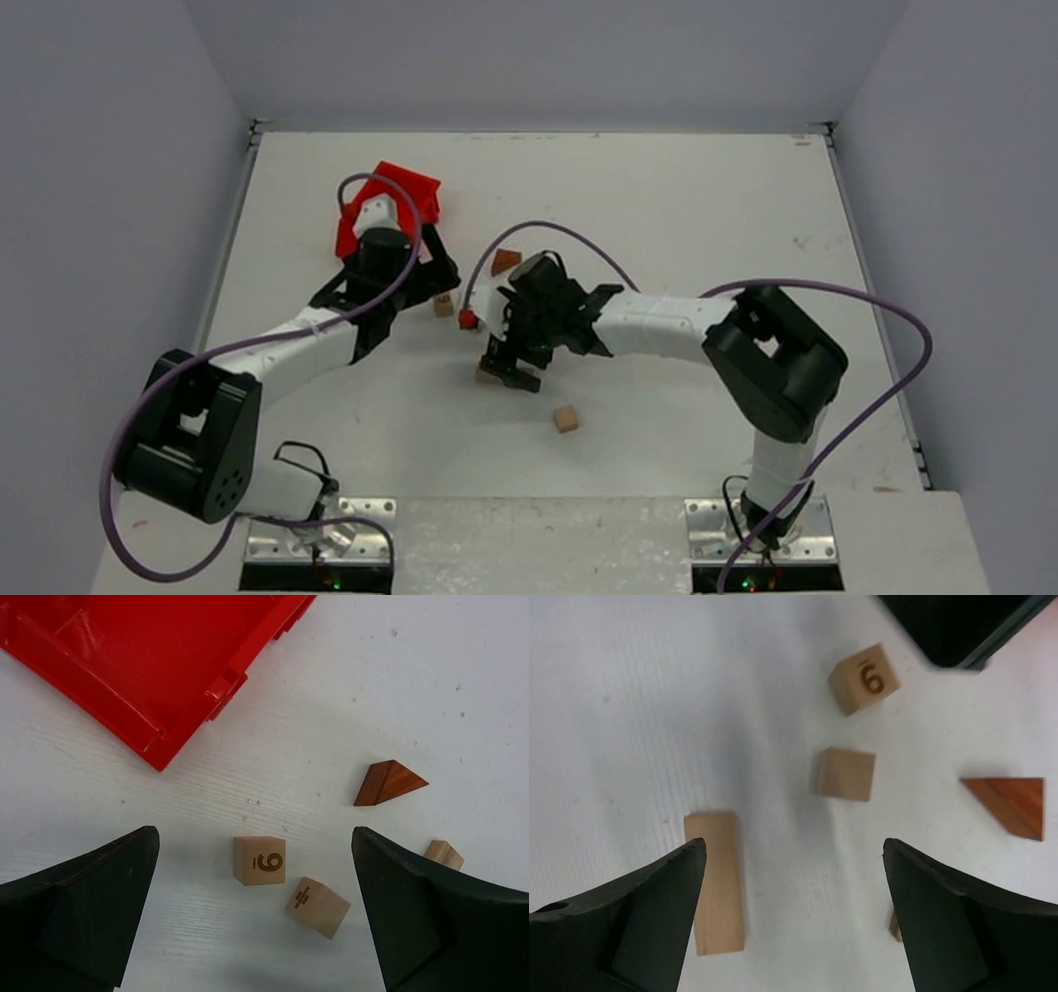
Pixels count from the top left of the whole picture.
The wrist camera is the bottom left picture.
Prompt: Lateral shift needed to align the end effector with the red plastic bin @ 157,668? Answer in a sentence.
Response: Measured sideways from the fingers, the position of the red plastic bin @ 157,668 is 6.9 cm to the left.

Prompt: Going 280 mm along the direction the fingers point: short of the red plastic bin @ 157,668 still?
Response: no

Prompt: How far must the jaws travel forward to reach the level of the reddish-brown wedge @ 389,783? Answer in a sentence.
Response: Moving straight along its axis, the tool tip reaches the level of the reddish-brown wedge @ 389,783 after 9.6 cm.

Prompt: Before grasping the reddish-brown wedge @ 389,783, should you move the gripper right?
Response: yes

